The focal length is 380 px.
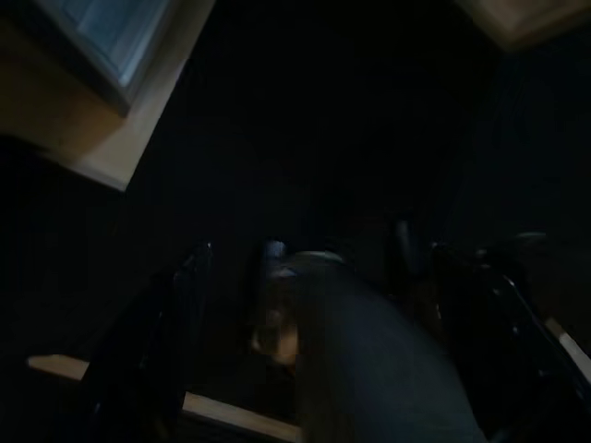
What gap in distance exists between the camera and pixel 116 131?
1.869 ft

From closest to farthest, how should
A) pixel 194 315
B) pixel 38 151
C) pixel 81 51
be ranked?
pixel 194 315 < pixel 81 51 < pixel 38 151

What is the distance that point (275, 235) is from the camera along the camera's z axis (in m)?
0.658

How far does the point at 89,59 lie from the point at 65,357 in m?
0.446

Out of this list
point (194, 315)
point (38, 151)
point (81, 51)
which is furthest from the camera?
point (38, 151)

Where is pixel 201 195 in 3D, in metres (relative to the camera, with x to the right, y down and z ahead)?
(-0.159, -0.039, 0.622)

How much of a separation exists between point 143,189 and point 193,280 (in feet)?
1.797

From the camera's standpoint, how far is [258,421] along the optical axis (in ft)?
2.054

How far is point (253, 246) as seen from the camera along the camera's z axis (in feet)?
2.128

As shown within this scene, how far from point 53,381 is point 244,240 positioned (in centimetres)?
35.8

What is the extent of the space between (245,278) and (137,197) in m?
0.218

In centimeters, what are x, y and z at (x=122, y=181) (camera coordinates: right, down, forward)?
(-27.3, -5.8, 58.3)

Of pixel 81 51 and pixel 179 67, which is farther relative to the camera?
pixel 179 67

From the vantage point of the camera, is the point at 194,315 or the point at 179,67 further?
the point at 179,67

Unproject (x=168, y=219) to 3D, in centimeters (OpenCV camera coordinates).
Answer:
(-21.0, 0.1, 60.8)

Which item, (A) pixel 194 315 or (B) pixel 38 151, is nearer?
(A) pixel 194 315

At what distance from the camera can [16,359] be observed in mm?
556

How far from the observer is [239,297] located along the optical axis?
25.19 inches

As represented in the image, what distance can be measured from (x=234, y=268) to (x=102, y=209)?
22.4 centimetres

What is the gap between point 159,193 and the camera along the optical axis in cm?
60.3

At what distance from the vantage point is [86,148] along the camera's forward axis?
560mm

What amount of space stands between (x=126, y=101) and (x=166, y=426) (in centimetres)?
55.2

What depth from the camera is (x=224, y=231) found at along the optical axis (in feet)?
2.084
